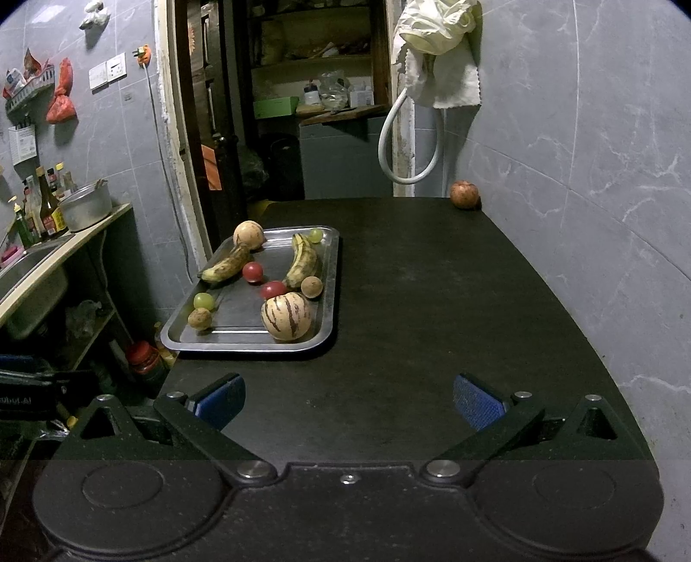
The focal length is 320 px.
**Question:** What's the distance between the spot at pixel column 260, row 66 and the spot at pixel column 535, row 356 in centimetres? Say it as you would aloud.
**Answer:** Two hundred twenty-seven centimetres.

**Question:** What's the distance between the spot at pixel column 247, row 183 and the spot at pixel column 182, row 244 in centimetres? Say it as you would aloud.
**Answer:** Eighty-four centimetres.

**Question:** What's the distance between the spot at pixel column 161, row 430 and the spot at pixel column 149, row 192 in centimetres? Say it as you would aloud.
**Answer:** One hundred sixteen centimetres.

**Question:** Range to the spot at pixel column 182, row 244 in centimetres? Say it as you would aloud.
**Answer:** One hundred six centimetres.

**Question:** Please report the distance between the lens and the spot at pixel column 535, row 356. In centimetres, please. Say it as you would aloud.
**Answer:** Thirty centimetres.

